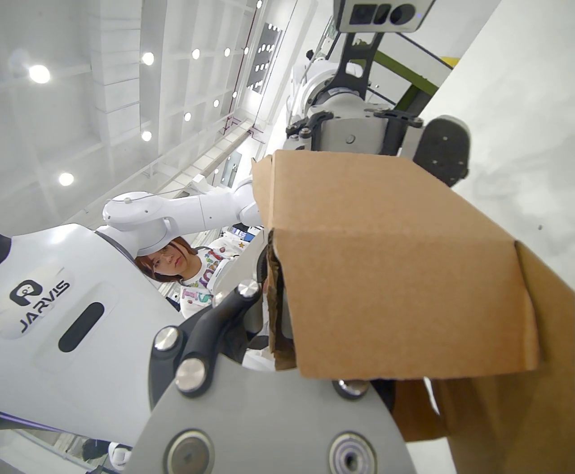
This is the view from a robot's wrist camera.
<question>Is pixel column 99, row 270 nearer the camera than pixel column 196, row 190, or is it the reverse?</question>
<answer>Looks like pixel column 99, row 270.</answer>
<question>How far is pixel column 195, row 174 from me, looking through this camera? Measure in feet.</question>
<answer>Maybe 18.0 ft.</answer>
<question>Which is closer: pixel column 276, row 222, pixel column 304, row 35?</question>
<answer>That's pixel column 276, row 222.</answer>
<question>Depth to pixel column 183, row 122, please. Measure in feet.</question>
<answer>Somewhere near 16.4 ft.</answer>
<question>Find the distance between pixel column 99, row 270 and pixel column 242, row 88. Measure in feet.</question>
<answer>That's roughly 22.6 ft.</answer>
